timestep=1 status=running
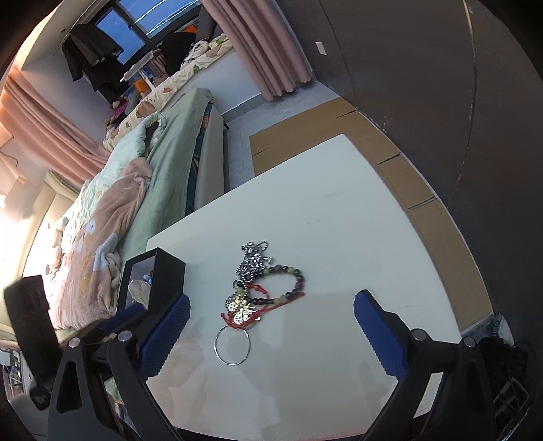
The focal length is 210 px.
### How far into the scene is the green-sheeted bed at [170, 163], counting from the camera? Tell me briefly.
24.9 inches from the camera.

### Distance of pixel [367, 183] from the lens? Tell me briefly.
About 9.1 inches from the camera.

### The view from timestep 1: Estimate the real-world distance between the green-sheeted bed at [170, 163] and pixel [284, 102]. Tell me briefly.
Close to 45.5 inches.

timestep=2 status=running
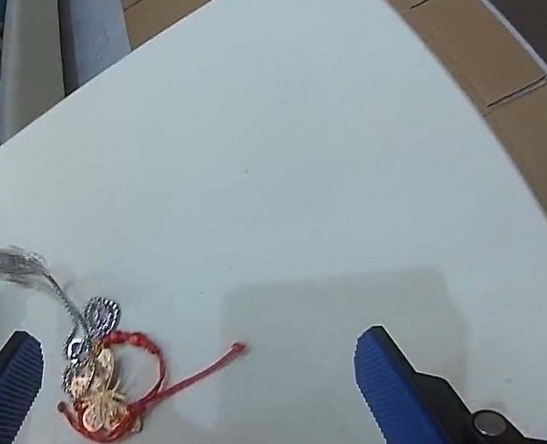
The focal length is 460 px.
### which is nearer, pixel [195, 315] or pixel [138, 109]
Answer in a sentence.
I'd say pixel [195, 315].

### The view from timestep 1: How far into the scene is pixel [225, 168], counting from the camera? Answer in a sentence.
It's 46.8 inches away.

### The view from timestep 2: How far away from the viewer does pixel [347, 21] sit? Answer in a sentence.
Pixel [347, 21] sits about 8.8 inches away.

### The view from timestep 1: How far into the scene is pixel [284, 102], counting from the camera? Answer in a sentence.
That's 54.2 inches.

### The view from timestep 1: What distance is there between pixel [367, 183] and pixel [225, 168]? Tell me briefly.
Approximately 42.7 inches.

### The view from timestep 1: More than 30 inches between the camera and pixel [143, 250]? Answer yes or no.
No

